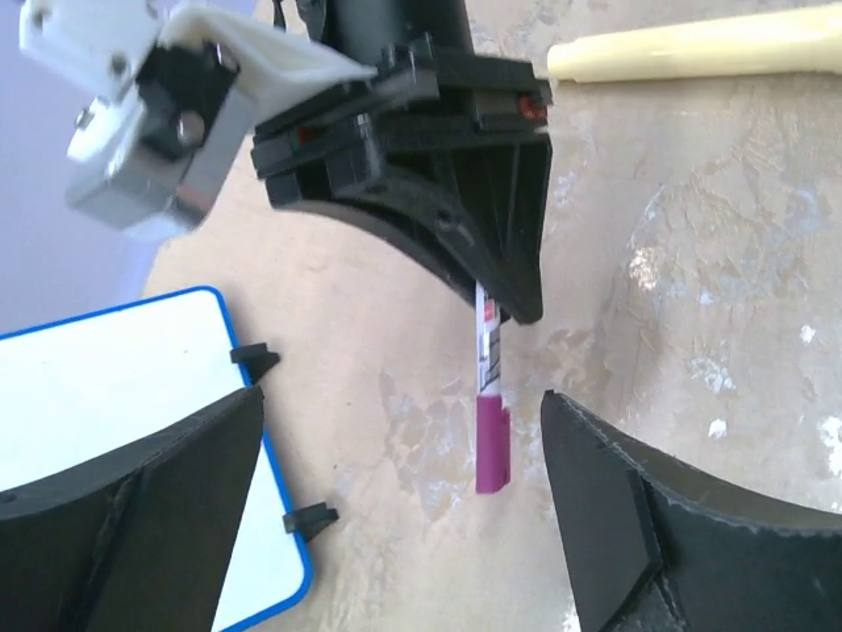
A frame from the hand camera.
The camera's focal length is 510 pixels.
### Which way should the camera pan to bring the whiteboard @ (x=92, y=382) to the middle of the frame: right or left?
Left

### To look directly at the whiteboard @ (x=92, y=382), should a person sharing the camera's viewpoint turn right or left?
Left

